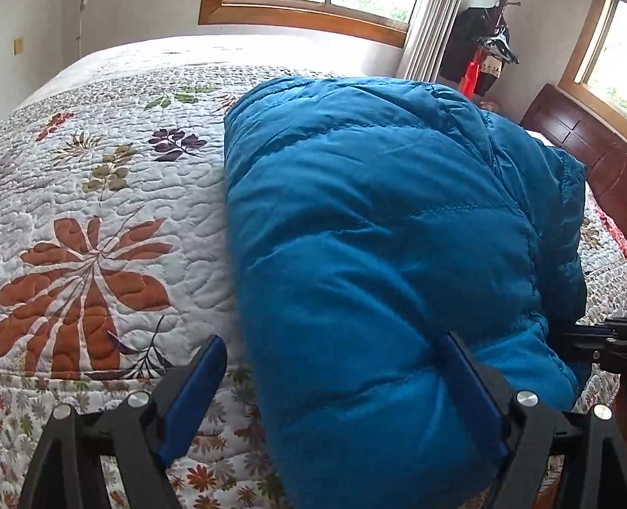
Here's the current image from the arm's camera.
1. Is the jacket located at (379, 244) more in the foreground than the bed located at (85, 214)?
Yes
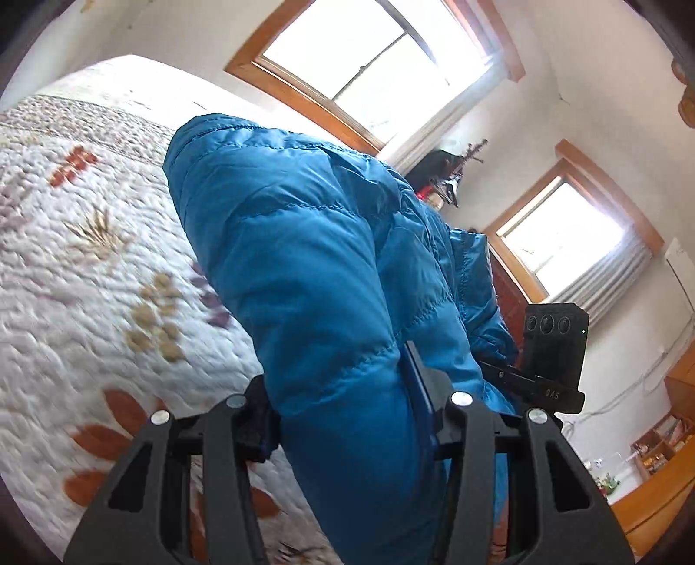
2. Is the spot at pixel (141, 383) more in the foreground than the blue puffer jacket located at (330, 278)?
No
